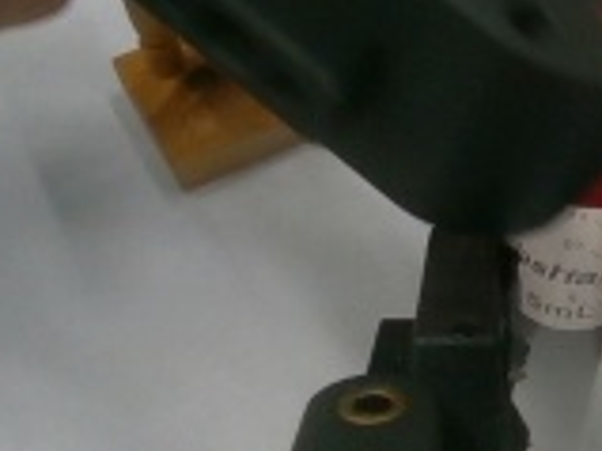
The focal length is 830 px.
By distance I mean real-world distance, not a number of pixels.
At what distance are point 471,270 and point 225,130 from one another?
0.22m

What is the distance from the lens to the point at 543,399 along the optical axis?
101 mm

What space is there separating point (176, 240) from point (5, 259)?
0.06m

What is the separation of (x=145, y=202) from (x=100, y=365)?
65mm

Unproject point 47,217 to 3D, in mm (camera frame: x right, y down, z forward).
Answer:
(-84, -3, 308)

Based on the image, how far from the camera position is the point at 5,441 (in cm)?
25.3

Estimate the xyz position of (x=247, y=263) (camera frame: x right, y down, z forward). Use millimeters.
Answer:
(-16, 12, 281)

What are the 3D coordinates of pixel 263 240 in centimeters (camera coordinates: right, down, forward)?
(-1.1, 0.5, 28.7)

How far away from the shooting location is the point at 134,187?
312 millimetres

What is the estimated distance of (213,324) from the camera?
26.8 centimetres

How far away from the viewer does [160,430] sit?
0.809 feet

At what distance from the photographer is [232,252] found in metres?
0.28

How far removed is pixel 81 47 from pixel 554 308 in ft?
1.04

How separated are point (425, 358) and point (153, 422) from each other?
0.612 feet

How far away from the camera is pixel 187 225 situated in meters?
0.30

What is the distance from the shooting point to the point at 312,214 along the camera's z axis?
11.45 inches

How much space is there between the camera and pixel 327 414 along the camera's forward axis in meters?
0.07
